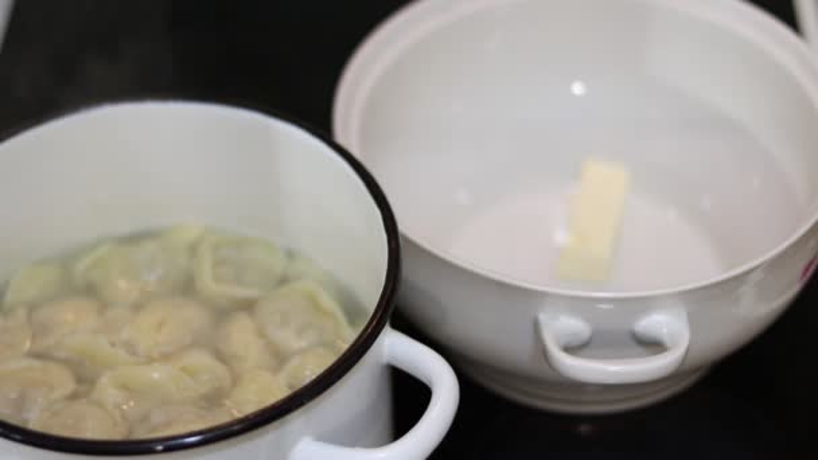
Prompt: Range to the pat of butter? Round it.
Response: 76 cm

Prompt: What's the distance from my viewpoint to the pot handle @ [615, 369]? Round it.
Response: 60 cm

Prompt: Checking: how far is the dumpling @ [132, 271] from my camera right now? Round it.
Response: 67 cm

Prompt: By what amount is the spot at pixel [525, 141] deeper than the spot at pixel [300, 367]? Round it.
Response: 19 cm

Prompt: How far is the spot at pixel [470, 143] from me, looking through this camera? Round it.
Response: 80 cm

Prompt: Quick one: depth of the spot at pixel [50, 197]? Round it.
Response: 65 cm

